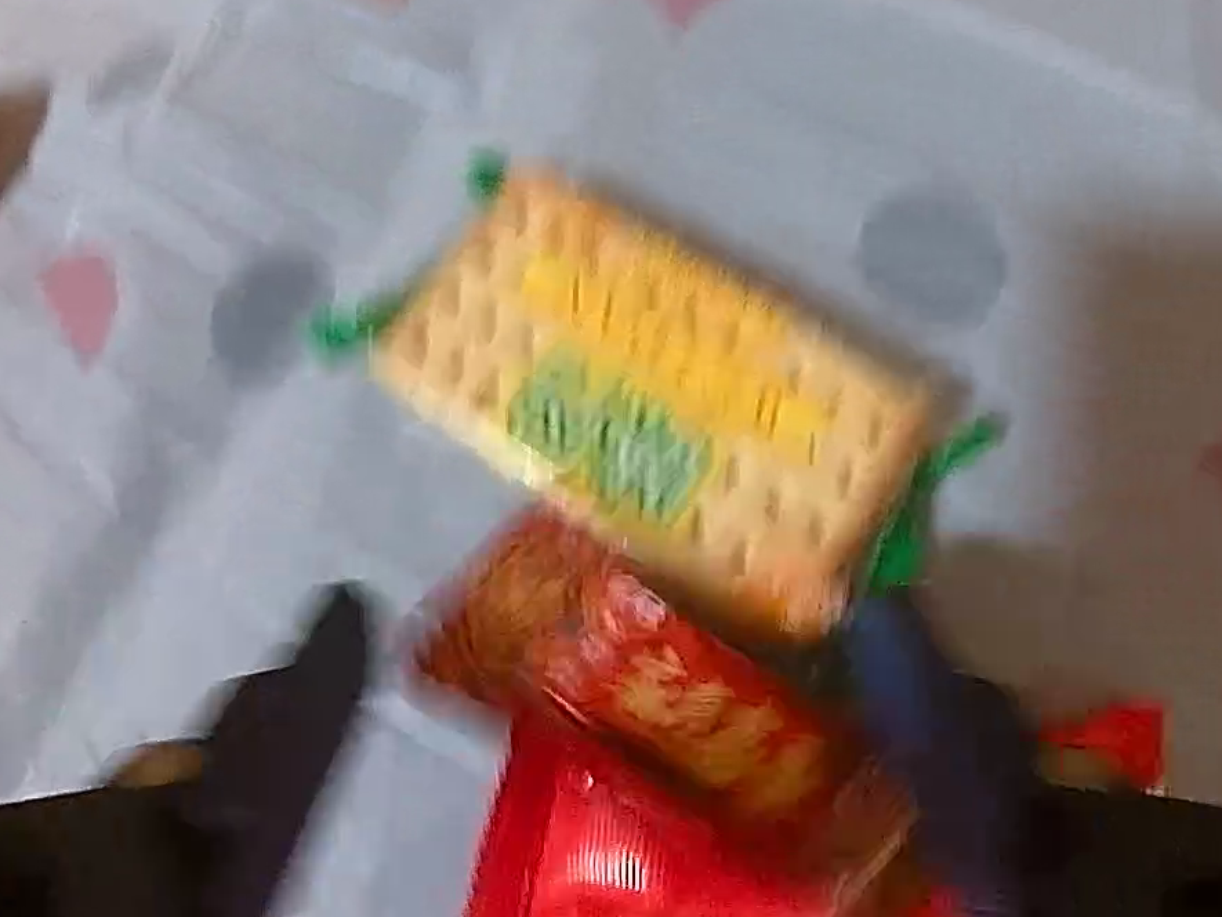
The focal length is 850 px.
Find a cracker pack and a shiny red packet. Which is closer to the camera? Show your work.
Cracker pack: at (651, 401), depth ≈ 13.3 cm
Shiny red packet: at (692, 856), depth ≈ 10.7 cm
Depths: 10.7 < 13.3
Closer to the camera: shiny red packet
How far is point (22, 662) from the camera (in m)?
0.142
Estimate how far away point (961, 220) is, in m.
0.162
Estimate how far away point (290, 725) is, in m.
0.083
